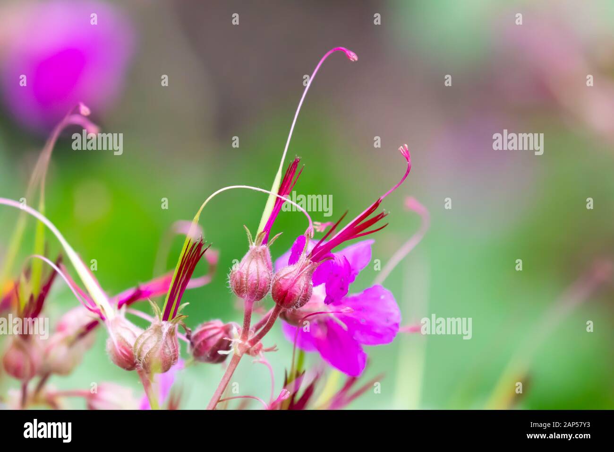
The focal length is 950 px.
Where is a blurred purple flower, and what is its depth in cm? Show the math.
Pixel: (163, 386)
Edges: (145, 409), (183, 360)
Span in the image = sqrt((183 - 145)**2 + (409 - 360)**2) = 62 px
Actual span ~ 1.1 cm
Distance = focal length * actual span / span in the image = 950 * 1.1 / 62 = 16.9 cm
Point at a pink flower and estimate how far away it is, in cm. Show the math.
Pixel: (337, 261)
Edges: (285, 307), (410, 157)
Span in the image = sqrt((410 - 285)**2 + (307 - 157)**2) = 195 px
Actual span ~ 3.0 cm
Distance = focal length * actual span / span in the image = 950 * 3.0 / 195 = 14.6 cm
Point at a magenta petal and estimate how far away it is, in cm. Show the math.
Pixel: (371, 316)
Edges: (344, 298), (397, 332)
Span in the image = sqrt((397 - 344)**2 + (332 - 298)**2) = 63 px
Actual span ~ 1.0 cm
Distance = focal length * actual span / span in the image = 950 * 1.0 / 63 = 15.1 cm
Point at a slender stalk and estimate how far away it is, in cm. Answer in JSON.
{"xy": [224, 381], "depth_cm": 13.4}
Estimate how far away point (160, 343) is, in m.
0.135
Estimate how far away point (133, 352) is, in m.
0.138
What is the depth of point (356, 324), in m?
0.153
